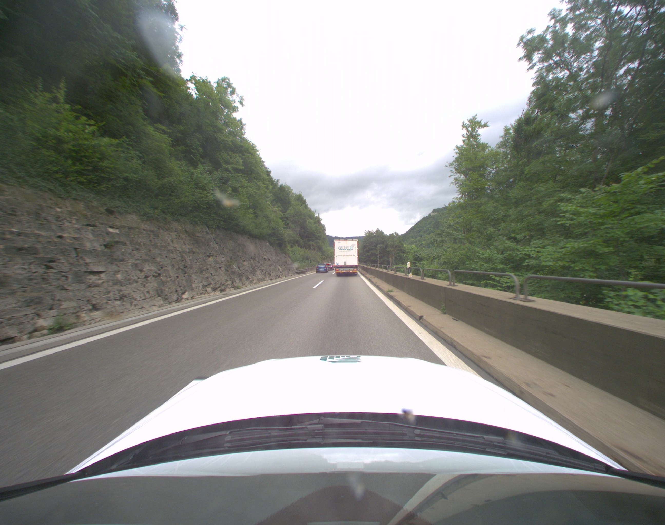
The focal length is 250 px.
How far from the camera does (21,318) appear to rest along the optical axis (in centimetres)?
521

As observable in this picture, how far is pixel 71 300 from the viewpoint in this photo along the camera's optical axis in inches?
247

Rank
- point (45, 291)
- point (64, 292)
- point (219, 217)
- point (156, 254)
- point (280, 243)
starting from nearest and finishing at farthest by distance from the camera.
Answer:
point (45, 291) → point (64, 292) → point (156, 254) → point (219, 217) → point (280, 243)

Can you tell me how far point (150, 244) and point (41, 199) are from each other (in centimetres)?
334

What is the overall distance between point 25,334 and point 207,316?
3.41 m

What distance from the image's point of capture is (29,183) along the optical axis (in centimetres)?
638

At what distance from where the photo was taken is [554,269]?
8746 millimetres

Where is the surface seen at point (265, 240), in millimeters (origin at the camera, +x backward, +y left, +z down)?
(-25271, 7256, -2039)

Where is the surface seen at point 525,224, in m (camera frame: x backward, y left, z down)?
(-14.91, -11.30, -2.14)

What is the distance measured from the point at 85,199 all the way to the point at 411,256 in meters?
27.2

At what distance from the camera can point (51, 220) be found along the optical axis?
6.54m

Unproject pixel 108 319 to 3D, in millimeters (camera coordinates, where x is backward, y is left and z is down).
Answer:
(-6960, 6383, 1599)

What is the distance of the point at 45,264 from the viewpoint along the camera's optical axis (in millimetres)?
6049

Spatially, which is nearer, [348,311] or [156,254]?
[348,311]

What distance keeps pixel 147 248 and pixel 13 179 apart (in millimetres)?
3779

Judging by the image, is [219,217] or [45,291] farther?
[219,217]

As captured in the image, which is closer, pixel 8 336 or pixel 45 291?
pixel 8 336

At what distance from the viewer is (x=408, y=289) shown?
10102 mm

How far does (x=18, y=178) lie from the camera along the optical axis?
618 cm

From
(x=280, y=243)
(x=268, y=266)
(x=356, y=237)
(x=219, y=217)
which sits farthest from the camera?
(x=280, y=243)

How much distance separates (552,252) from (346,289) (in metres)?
9.11

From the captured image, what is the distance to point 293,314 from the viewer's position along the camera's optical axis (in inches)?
292

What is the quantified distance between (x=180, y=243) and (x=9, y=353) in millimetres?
7738
